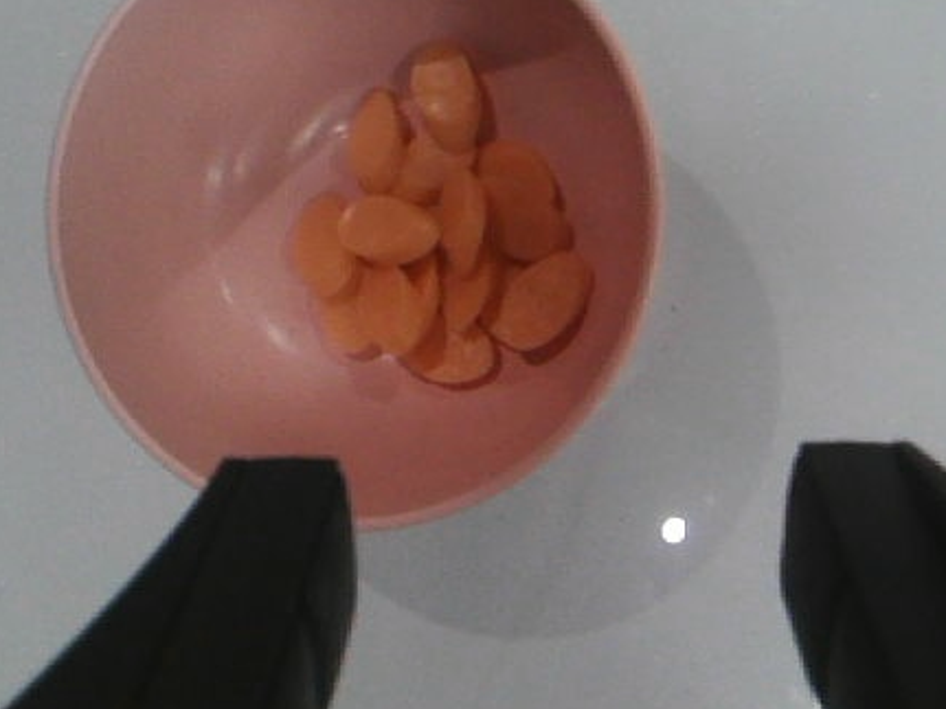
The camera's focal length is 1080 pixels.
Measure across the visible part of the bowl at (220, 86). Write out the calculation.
True size ≈ 13.8 cm
Edges: (62, 126), (649, 278)
Apparent size = √((649 - 62)² + (278 - 126)²) = 606 px
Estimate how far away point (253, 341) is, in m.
0.28
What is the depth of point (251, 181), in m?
0.29
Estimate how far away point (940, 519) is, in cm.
9.7
